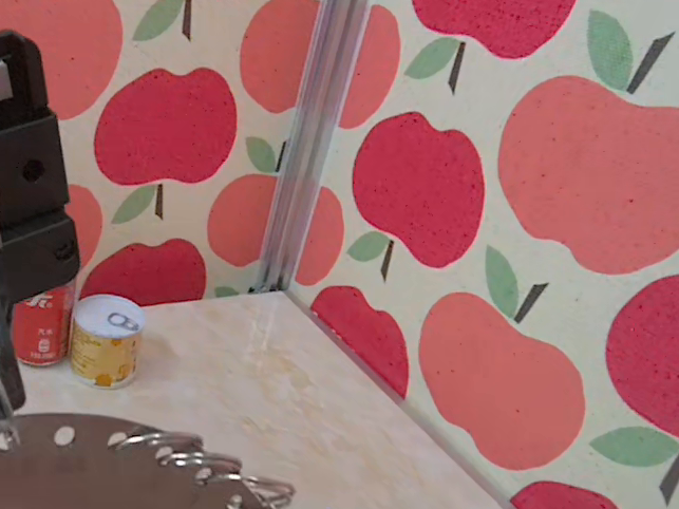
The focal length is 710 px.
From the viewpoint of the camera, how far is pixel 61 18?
0.697m

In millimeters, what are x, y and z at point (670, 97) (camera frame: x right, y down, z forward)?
(230, -106, 668)

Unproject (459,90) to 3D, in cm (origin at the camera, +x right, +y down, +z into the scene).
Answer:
(10.3, -14.9, 80.7)

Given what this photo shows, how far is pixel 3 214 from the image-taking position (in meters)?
0.193

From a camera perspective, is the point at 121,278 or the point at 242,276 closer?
the point at 121,278

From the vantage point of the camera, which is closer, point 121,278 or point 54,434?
point 54,434

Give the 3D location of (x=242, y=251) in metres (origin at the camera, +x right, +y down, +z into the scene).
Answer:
(-0.137, -0.004, 0.991)

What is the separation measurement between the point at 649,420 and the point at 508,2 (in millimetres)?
367

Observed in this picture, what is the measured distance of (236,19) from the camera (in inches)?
32.73

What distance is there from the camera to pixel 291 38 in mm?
892

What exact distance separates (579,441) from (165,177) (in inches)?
19.65

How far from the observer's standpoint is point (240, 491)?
14.5 centimetres

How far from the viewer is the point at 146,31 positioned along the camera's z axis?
0.764m

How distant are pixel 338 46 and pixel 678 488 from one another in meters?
0.537

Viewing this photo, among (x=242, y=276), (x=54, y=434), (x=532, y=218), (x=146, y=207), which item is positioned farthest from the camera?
(x=242, y=276)

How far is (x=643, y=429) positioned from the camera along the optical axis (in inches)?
26.79

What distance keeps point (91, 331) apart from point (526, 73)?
1.496 feet

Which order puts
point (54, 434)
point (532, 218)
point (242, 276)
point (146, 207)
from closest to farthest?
point (54, 434), point (532, 218), point (146, 207), point (242, 276)

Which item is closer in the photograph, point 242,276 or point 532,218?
point 532,218

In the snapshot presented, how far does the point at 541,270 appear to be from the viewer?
2.447 feet

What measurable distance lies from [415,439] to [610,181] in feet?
0.908

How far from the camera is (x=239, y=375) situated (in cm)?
77.8

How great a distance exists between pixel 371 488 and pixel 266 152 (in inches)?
16.94
